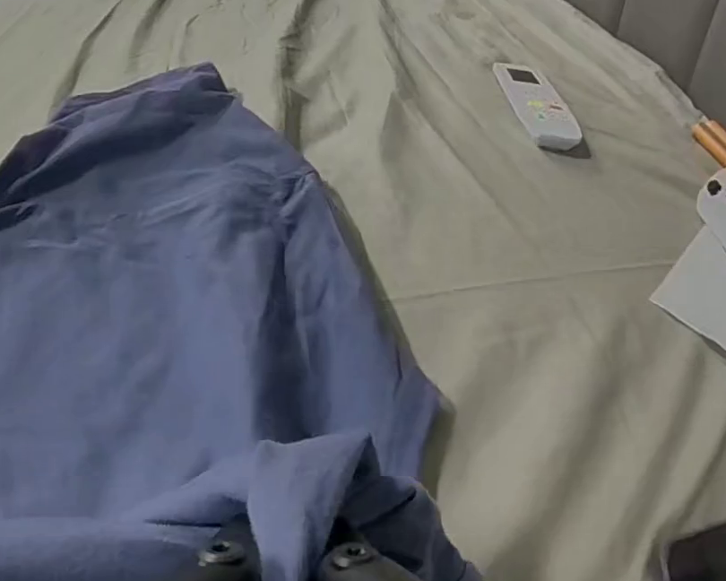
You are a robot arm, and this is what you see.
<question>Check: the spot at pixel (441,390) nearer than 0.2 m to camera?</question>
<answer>no</answer>
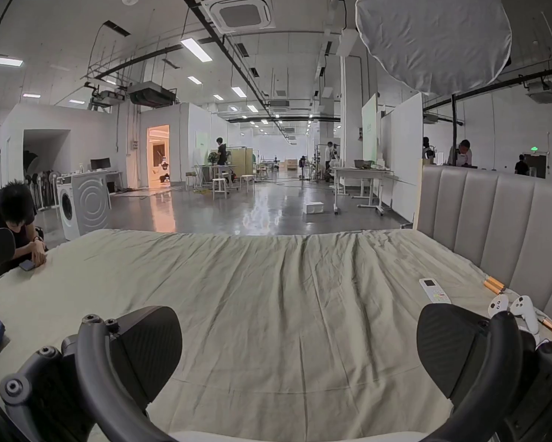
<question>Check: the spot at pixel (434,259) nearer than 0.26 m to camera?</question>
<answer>no</answer>
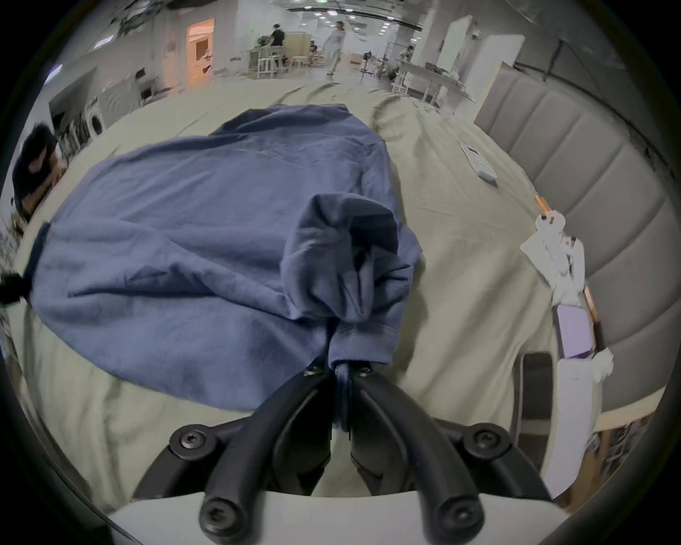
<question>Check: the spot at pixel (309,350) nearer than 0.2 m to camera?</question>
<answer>yes</answer>
